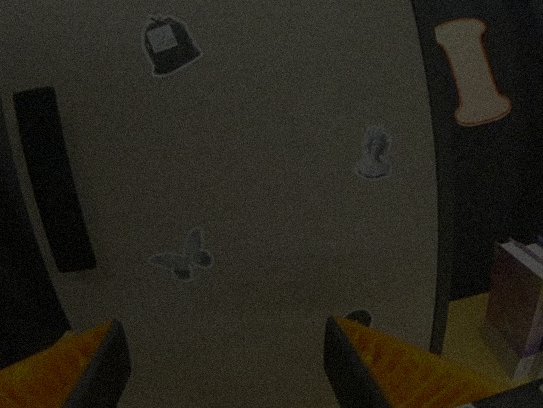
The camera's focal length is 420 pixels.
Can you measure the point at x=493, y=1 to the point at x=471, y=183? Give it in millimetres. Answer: 542
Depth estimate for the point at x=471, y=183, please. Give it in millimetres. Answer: 976
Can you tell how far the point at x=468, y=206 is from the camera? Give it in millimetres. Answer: 988
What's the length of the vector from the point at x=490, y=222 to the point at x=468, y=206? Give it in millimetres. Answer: 84
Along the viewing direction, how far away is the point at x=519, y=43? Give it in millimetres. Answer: 891
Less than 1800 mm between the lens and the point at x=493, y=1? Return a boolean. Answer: True
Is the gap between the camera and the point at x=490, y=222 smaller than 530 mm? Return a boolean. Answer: False
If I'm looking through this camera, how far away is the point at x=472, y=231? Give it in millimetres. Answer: 999
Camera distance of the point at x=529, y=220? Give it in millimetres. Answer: 982
